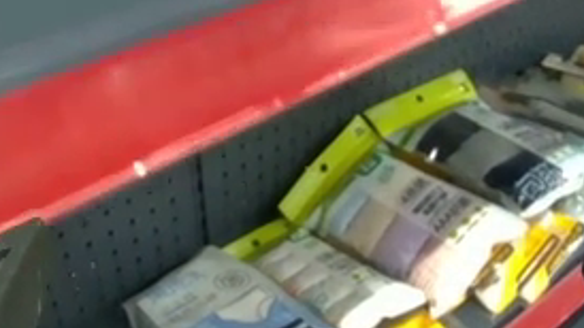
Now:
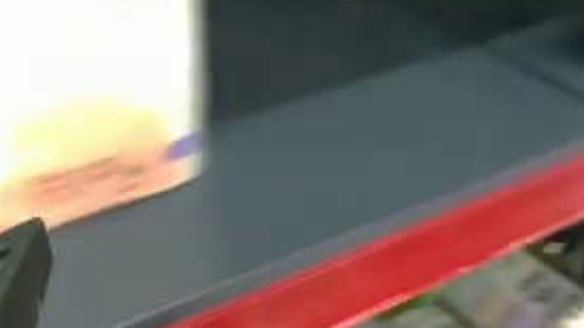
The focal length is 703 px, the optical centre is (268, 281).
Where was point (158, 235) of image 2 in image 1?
out of view
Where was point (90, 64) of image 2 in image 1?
out of view
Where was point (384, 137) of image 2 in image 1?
out of view
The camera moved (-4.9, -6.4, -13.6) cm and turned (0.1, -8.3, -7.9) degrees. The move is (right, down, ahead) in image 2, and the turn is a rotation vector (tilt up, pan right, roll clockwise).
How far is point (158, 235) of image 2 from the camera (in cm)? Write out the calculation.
In image 1: out of view, so can't triangulate
Depth ≈ 38.3 cm
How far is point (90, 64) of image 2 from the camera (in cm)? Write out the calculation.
In image 1: out of view, so can't triangulate
Depth ≈ 34.2 cm
